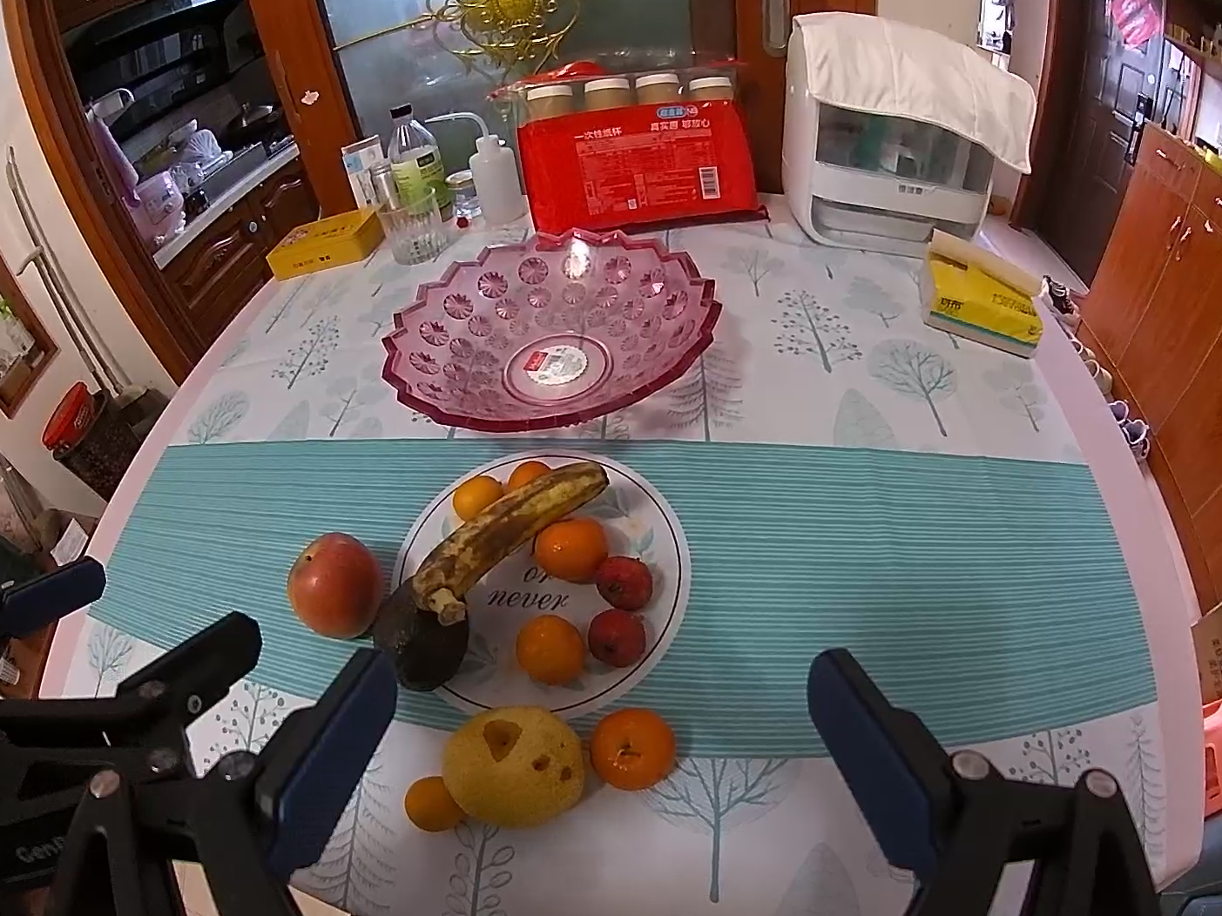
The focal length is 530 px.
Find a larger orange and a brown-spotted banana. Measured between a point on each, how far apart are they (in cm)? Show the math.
Larger orange: pixel (568, 548), depth ≈ 31.7 cm
Brown-spotted banana: pixel (515, 517), depth ≈ 31.4 cm
Difference across the image ≈ 3.7 cm
Depth difference = 31.7 − 31.4 = 0.3 cm
Total distance = √(difference across the image² + depth difference²) = √(3.7² + 0.3²) = 3.7 cm
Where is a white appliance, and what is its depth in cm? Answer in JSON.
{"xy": [897, 120], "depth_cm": 40.3}
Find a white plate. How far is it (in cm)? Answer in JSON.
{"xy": [641, 525], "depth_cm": 36.3}
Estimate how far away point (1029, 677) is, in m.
0.259
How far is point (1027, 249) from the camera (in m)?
1.878
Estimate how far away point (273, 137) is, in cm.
139.9
